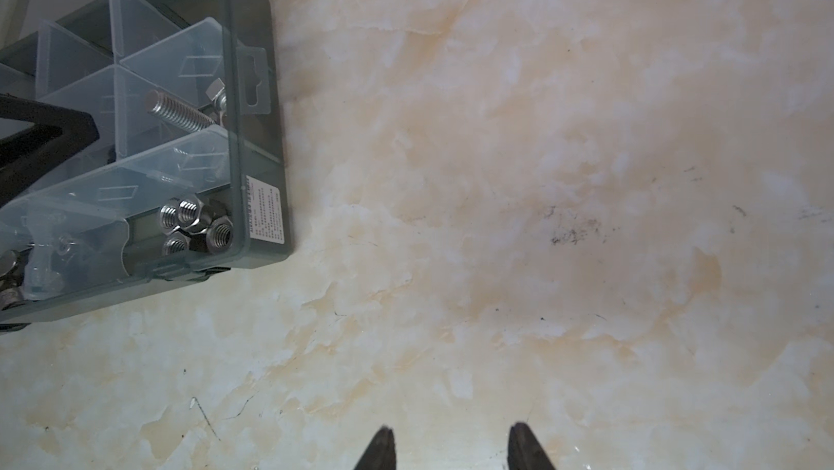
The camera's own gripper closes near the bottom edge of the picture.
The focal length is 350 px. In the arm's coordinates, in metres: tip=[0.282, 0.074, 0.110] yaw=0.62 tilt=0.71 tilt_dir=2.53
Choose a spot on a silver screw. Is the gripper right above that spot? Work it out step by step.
Silver screw: at (165, 106)
Where the gripper would land: (499, 381)
Offset right in the picture ≈ -0.193 m
Offset up in the picture ≈ 0.153 m
Picture right, in the arm's axes = (cos(yaw), sin(yaw)) = (cos(0.62), sin(0.62)) = (0.814, 0.581)
Picture up, in the arm's axes = (-sin(yaw), cos(yaw)) = (-0.581, 0.814)
Move = offset right · picture right + offset up · picture up = -0.193 · (0.814, 0.581) + 0.153 · (-0.581, 0.814) = (-0.246, 0.012) m
New position = tip + move = (0.282, 0.074) + (-0.246, 0.012) = (0.036, 0.086) m
Length of the move = √((-0.246)² + 0.012²) = 0.246 m
Lined up (within 0.02 m)? 0.246 ≥ 0.02, so no
